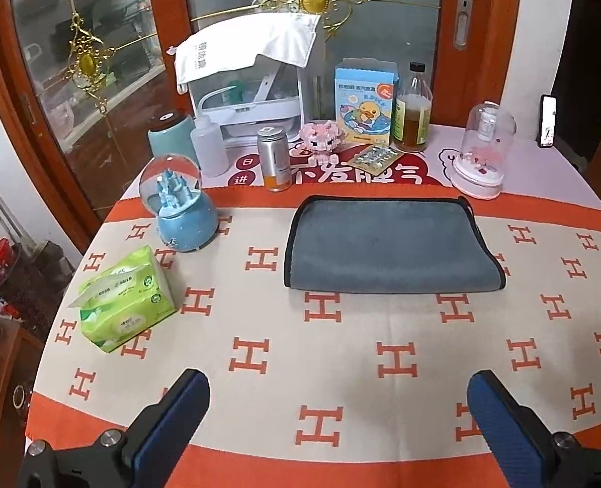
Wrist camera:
Say the depth of the point at (268, 388). Report lengths in metres.
0.320
Less than 0.8 m from the camera: is that where the point at (369, 338) is? Reply YES or NO.
YES
closest to cam between the point at (139, 428) and the point at (287, 83)?
point at (139, 428)
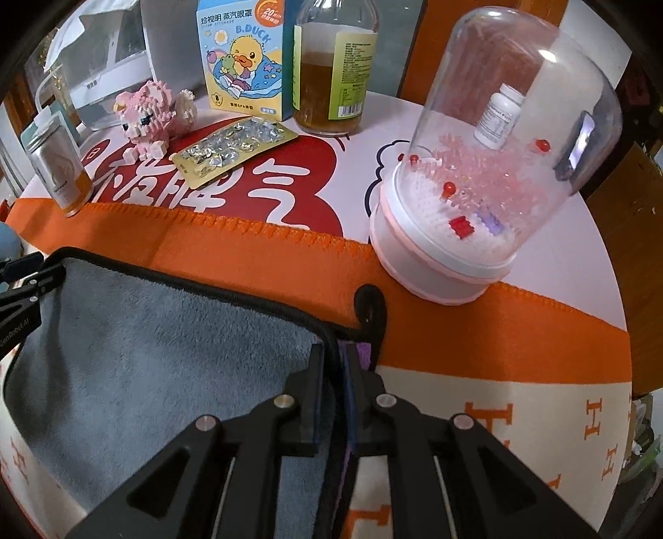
Say the depth of the point at (267, 169). Report lengths in metres.
0.200
Less than 0.1 m from the camera: is that where the point at (362, 425) is? Reply YES or NO.
YES
closest to cam between the point at (164, 402) and the point at (504, 166)?
point at (504, 166)
